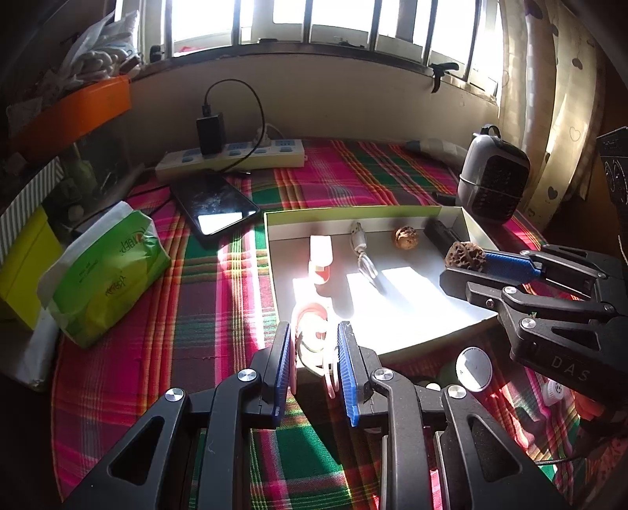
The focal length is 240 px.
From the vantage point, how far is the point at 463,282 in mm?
122

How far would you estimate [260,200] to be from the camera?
0.29 meters

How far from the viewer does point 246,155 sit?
0.34 meters

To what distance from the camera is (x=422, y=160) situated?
1.494 feet

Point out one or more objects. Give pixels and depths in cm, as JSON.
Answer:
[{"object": "shallow white box", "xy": [353, 214], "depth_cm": 23.8}, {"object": "green tissue pack", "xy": [106, 271], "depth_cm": 15.5}, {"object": "power strip", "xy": [232, 157], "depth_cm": 33.8}, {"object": "phone", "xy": [216, 208], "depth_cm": 26.6}]

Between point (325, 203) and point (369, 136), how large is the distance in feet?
1.04

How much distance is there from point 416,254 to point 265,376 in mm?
216

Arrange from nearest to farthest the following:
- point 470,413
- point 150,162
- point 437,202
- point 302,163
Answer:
point 470,413, point 437,202, point 302,163, point 150,162

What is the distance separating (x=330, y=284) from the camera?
0.21 metres

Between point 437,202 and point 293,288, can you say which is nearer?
point 293,288

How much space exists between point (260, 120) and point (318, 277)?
1.297 ft

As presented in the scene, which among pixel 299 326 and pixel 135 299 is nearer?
pixel 299 326

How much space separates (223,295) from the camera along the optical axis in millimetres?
198

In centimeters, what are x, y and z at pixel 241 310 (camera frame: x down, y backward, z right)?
(3.5, -19.0, -5.9)

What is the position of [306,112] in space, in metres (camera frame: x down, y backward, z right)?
(-0.322, -0.432, -0.015)

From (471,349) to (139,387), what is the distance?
0.821ft

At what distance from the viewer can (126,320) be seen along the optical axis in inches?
6.62

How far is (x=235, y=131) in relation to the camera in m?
0.42
